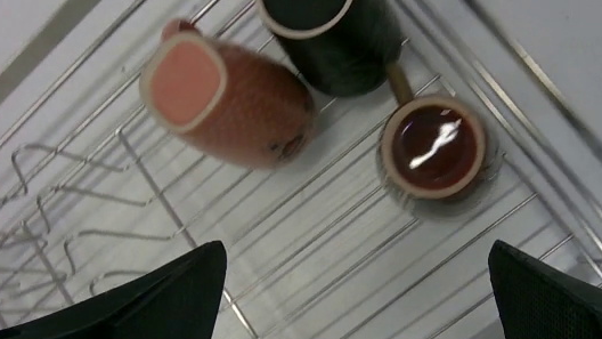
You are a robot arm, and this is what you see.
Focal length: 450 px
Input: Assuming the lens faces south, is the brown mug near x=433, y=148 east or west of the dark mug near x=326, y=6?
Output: west
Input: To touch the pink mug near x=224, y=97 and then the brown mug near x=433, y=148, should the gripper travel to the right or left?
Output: right
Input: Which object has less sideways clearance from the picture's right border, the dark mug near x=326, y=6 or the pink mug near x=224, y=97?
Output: the dark mug
